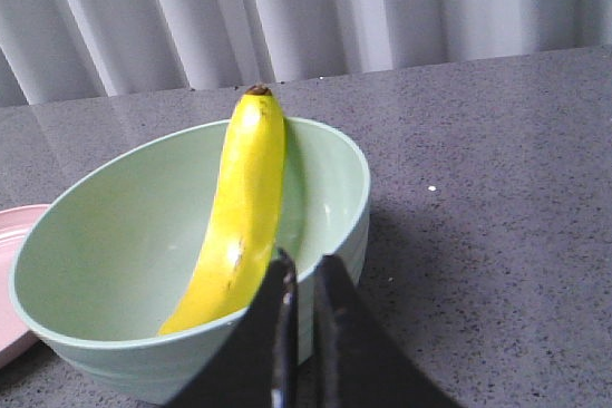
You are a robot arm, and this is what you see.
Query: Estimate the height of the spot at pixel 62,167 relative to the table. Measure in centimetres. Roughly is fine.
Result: 0 centimetres
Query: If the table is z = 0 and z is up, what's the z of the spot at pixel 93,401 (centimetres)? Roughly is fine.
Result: 0 centimetres
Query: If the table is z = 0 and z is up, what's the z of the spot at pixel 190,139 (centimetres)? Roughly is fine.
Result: 9 centimetres
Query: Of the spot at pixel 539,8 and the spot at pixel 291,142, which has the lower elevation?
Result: The spot at pixel 539,8
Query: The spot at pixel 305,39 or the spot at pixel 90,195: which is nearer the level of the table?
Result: The spot at pixel 305,39
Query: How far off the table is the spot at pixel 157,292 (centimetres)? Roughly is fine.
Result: 2 centimetres
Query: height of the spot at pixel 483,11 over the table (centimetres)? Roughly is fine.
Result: 5 centimetres
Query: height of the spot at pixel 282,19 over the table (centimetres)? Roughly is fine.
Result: 7 centimetres
